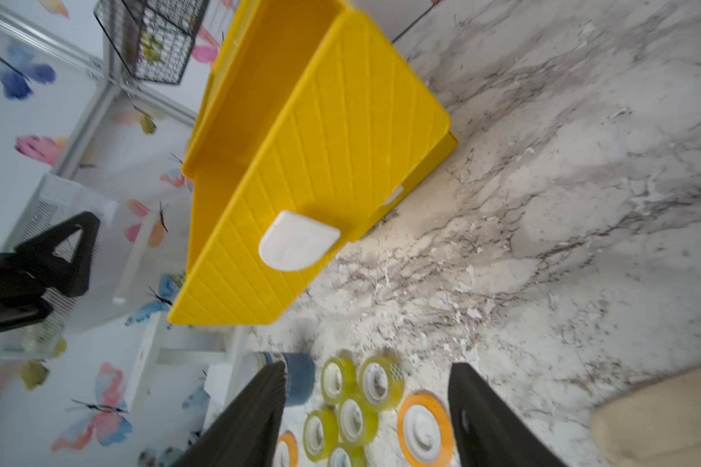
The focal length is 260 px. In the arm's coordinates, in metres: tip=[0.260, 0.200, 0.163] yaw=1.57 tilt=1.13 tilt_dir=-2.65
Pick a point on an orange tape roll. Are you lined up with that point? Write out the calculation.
Orange tape roll: at (425, 430)
Spot straight below the gripper: (514, 376)
Gap right in the picture ≈ -0.084 m
Gap up in the picture ≈ -0.042 m
Picture right, in the arm's axes = (cos(yaw), sin(yaw)) = (cos(1.57), sin(1.57)) = (0.001, 1.000)
Picture up, in the arm's axes = (-sin(yaw), cos(yaw)) = (-1.000, 0.001)
Move = gap right × picture right + gap up × picture up = -0.084 × (0.001, 1.000) + (-0.042) × (-1.000, 0.001) = (0.042, -0.084) m
New position = tip + move = (0.260, 0.200) + (0.042, -0.084) = (0.302, 0.116) m
Distance to move = √(0.042² + (-0.084)²) = 0.094 m
Lined up (within 0.02 m)? 0.094 ≥ 0.02, so no
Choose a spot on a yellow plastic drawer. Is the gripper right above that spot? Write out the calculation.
Yellow plastic drawer: at (322, 125)
Spot straight below the gripper: (514, 376)
Gap right in the picture ≈ 0.012 m (measured in the arm's xy plane; from this camera angle, the point appears left of the landing spot)
Gap up in the picture ≈ 0.084 m
Picture right, in the arm's axes = (cos(yaw), sin(yaw)) = (cos(1.57), sin(1.57)) = (0.001, 1.000)
Picture up, in the arm's axes = (-sin(yaw), cos(yaw)) = (-1.000, 0.001)
Move = gap right × picture right + gap up × picture up = 0.012 × (0.001, 1.000) + 0.084 × (-1.000, 0.001) = (-0.084, 0.012) m
New position = tip + move = (0.260, 0.200) + (-0.084, 0.012) = (0.176, 0.212) m
Distance to move = √((-0.084)² + 0.012²) = 0.085 m
Lined up (within 0.02 m)? 0.085 ≥ 0.02, so no
